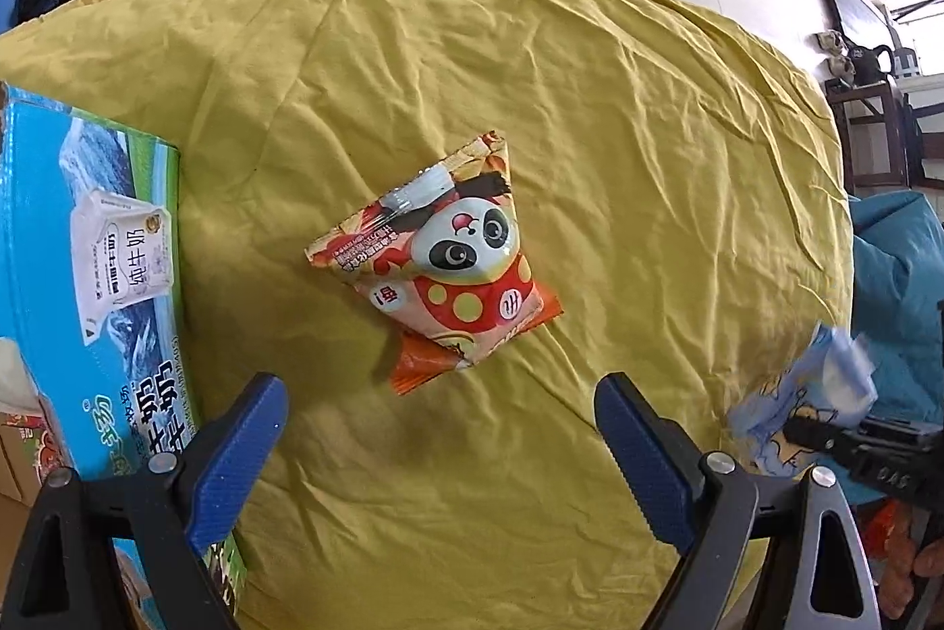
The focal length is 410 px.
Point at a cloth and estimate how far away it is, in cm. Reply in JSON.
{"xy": [456, 527], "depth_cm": 19.0}
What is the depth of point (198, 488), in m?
0.061
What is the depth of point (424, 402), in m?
0.181
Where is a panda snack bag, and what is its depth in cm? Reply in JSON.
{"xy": [434, 252], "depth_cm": 13.5}
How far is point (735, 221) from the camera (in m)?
0.194
